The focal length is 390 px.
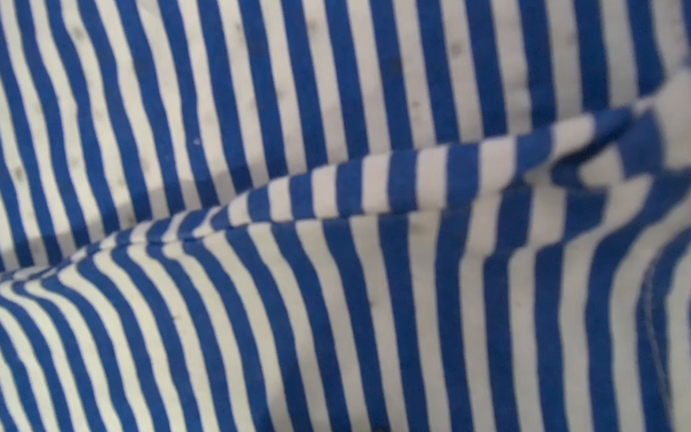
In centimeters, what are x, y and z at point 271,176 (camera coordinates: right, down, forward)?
(-1.7, -0.8, 8.9)

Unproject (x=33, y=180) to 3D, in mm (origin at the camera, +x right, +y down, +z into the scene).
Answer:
(-81, -8, 95)

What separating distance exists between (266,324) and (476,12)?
3.01 inches

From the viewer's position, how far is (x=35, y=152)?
0.09 meters

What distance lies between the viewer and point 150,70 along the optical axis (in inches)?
3.53

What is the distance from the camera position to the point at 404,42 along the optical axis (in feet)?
0.27

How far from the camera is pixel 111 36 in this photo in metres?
0.09

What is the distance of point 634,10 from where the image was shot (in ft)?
0.26

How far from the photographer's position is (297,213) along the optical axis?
0.08m

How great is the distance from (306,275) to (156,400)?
0.05 meters

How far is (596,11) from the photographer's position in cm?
7.9

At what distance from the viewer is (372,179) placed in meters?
0.08

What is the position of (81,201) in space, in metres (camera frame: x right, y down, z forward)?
(-0.068, -0.003, 0.095)

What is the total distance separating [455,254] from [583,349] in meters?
0.03

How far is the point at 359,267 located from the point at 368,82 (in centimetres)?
3.7

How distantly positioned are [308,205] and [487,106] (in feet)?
0.14

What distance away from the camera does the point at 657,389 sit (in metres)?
0.08

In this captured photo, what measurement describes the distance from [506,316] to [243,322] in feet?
0.19
